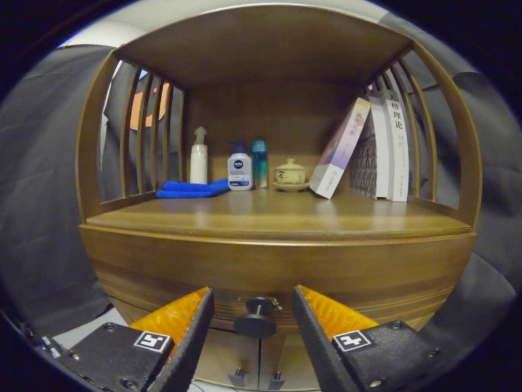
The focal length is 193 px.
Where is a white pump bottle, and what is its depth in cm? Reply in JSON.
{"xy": [198, 157], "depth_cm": 45.9}
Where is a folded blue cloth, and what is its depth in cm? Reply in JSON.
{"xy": [191, 188], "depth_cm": 37.5}
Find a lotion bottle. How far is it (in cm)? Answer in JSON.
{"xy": [240, 167], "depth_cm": 45.4}
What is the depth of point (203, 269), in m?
0.165
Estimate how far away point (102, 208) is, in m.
0.238
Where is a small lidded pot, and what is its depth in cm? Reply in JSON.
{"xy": [290, 174], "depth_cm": 40.6}
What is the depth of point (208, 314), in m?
0.115
